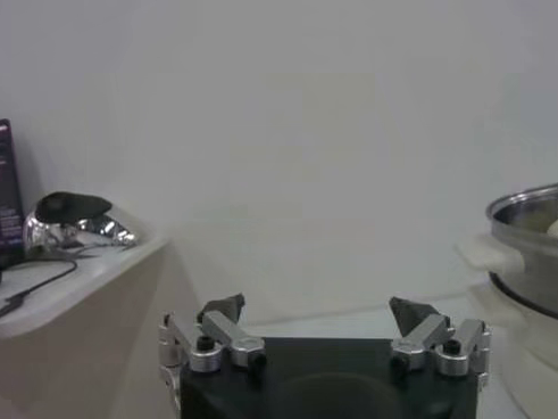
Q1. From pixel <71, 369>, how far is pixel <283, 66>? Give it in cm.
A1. ~76.5 cm.

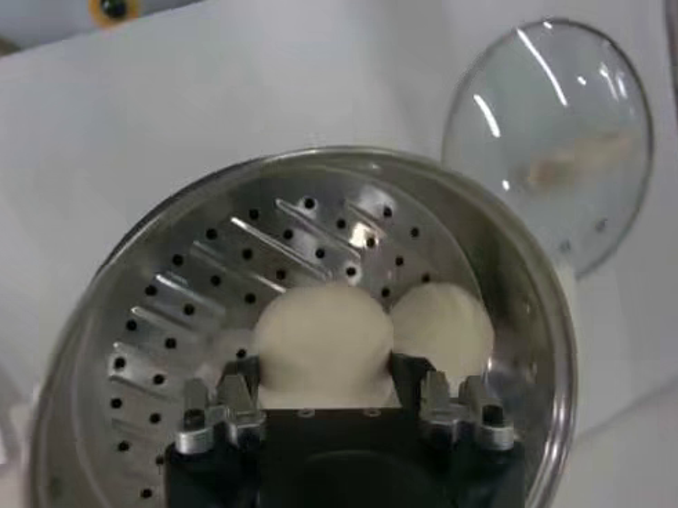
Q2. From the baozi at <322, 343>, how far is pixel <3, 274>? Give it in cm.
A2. ~29.6 cm.

